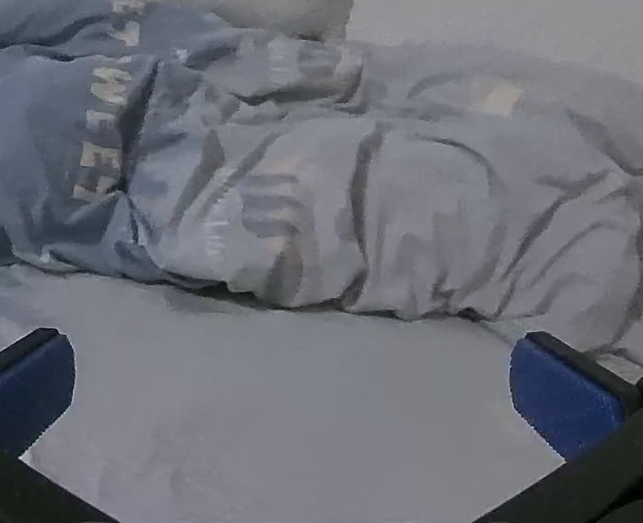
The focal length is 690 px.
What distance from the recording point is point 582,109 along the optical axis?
1.139m

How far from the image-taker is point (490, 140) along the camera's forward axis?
107.5cm

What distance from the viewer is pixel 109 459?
1.972 feet

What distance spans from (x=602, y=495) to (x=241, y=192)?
2.811 ft

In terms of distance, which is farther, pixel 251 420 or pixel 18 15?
pixel 18 15

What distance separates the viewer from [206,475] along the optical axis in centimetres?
62.4

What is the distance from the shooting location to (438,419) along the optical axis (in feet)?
2.612

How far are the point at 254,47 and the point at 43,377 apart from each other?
1.166 meters

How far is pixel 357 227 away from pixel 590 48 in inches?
29.95

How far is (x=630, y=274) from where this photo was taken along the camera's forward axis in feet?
3.295

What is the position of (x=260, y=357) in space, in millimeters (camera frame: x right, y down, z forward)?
(-72, 115, 816)

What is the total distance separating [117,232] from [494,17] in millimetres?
891

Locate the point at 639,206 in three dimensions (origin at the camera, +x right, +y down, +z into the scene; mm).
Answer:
(559, -85, 1115)

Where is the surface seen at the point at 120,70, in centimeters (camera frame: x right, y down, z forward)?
(-29.2, -27.2, 93.9)

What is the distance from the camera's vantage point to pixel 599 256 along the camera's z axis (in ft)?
3.269

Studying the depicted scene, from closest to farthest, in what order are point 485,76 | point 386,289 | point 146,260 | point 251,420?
point 251,420 < point 146,260 < point 386,289 < point 485,76

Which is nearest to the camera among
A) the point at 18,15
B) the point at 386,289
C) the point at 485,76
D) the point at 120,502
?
the point at 120,502

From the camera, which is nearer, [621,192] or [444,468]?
[444,468]

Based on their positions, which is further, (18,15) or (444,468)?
(18,15)

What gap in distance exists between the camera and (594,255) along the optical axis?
3.281 feet

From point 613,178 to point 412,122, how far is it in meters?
0.360

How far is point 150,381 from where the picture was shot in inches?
28.36

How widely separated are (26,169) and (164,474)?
43.9cm
